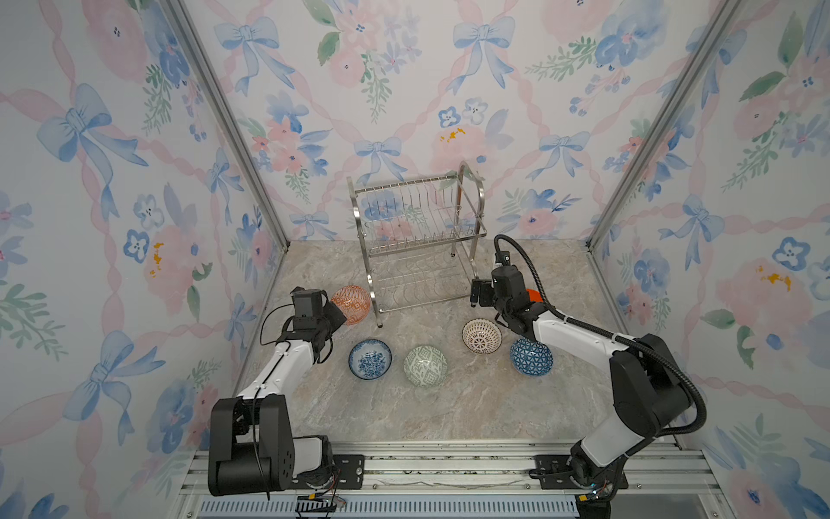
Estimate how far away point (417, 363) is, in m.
0.91
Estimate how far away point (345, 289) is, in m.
0.92
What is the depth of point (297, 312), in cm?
69.0
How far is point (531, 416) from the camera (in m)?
0.84
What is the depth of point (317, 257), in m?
1.19
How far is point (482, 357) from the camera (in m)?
0.94
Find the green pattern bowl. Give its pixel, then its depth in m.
(429, 371), 0.903 m
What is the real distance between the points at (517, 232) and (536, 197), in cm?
15.9
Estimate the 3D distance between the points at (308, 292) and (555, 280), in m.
0.82
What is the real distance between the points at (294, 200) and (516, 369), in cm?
90.2
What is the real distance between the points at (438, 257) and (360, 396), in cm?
55.5
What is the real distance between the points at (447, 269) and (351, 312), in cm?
38.5
